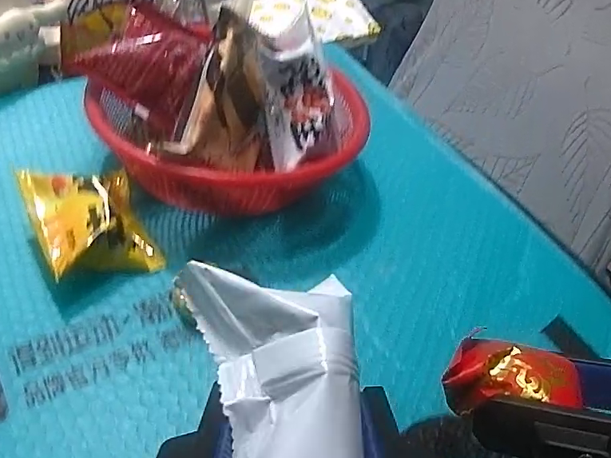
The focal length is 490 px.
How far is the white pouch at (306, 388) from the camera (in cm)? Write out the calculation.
Real size ≈ 3.0 cm
Opposite edges: (222, 402), (358, 380)
Size in pixels = √((358 − 222)² + (402 − 380)²) = 138 px
Distance from the camera = focal length × real size / size in pixels = 490 × 3.0 / 138 = 10.7 cm
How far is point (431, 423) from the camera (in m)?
0.227
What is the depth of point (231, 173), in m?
0.241
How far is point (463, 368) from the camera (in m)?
0.144
